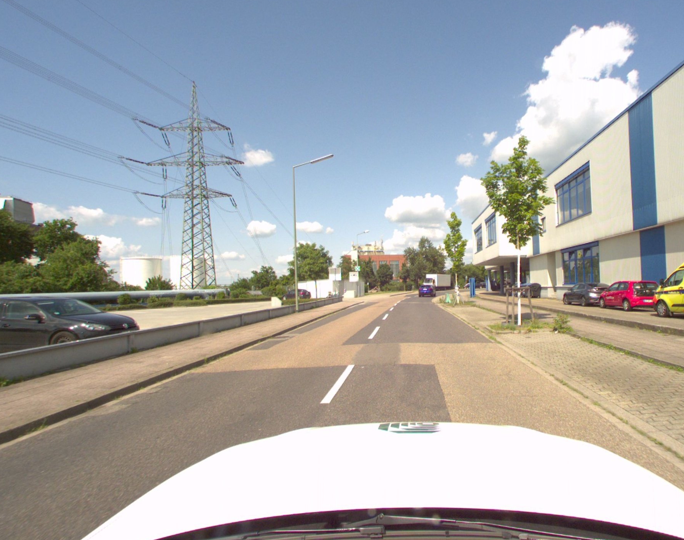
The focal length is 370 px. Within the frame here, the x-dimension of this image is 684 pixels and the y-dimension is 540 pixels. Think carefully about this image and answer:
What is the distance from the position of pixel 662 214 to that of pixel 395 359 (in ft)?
55.5

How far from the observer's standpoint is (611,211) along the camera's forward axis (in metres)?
19.8

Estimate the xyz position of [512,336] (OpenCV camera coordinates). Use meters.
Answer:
(4.76, 1.84, 9.63)

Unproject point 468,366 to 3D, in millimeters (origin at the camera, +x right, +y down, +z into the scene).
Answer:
(2260, 1685, 6239)

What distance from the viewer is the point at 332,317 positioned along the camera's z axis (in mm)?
18850

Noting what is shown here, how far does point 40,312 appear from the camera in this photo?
10.1 meters

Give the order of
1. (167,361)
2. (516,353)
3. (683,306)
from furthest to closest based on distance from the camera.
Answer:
(683,306) > (167,361) > (516,353)

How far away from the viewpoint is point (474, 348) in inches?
314

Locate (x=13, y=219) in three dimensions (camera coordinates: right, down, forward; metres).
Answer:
(-48.57, -7.35, 65.97)

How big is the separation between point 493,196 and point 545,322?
449 cm

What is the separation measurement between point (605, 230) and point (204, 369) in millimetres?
23234

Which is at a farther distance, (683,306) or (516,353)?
(683,306)

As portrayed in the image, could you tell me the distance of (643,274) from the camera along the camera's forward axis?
56.9 ft

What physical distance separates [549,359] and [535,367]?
80 centimetres

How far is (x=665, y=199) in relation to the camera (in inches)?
597

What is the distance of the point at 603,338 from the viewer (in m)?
7.88

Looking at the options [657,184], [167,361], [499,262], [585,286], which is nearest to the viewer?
[167,361]

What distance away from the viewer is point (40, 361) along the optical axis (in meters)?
7.79

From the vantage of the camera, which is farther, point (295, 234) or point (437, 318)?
point (295, 234)

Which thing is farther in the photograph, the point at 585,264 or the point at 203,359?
the point at 585,264

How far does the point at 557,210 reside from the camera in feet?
92.2

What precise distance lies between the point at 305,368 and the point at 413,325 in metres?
7.27

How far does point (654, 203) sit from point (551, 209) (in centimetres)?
1372
